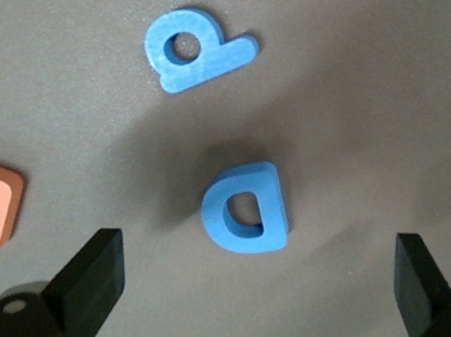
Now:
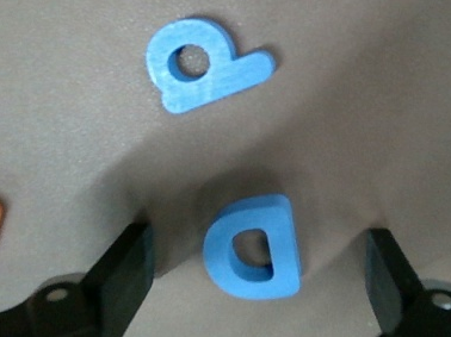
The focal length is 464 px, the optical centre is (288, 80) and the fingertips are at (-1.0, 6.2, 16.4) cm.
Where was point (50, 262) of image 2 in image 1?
[68, 227]
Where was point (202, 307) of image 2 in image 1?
[202, 262]
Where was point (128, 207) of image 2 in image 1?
[134, 177]
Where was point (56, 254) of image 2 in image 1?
[73, 219]
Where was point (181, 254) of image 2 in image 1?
[183, 215]
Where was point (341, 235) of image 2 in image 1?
[324, 196]
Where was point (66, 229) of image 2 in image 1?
[80, 197]
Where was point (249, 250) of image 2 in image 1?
[242, 211]
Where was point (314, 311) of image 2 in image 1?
[301, 263]
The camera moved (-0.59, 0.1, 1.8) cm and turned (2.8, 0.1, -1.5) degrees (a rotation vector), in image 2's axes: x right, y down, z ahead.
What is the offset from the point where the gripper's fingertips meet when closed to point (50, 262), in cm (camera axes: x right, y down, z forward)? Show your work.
Same point in image 1: (68, 227)
Lens distortion: small, but the shift is too small to rely on once the turn is undone
Depth by eye ~ 15.2 cm
Right of the camera ~ -7.9 cm
Down from the camera ~ 6.1 cm
From the fingertips = (right, down, depth) - fingertips = (-7.9, 6.1, 15.2) - (-1.0, 6.2, 16.4) = (-6.9, -0.1, -1.2) cm
Between the fingers? no
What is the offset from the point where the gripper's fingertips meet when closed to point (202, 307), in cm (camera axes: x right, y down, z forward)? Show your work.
Same point in image 1: (202, 262)
Lens distortion: small
Without the rotation = (202, 262) rotated by (-2.8, -0.1, 1.5) degrees = (194, 286)
Shift in y = 286 - 307 = -21 px
Pixels from centre = 286 - 80 = 206 px
Depth = (focal length * move down - pixels from centre * move ahead) / shift = (464 * 0.1 - 206 * 1.8) / (-21) = (46.4 - 370.8) / (-21) = -324.4 / (-21) = 15.4 cm
Right of the camera = (x - centre x) * depth / focal length = (202 - 288) * 15.4 / 464 = -2.9 cm
Down from the camera = (y - centre y) * depth / focal length = (307 - 80) * 15.4 / 464 = 7.5 cm
From the fingertips = (right, down, depth) - fingertips = (-2.9, 7.5, 15.4) - (-1.0, 6.2, 16.4) = (-1.9, 1.3, -1.0) cm
Between the fingers? maybe
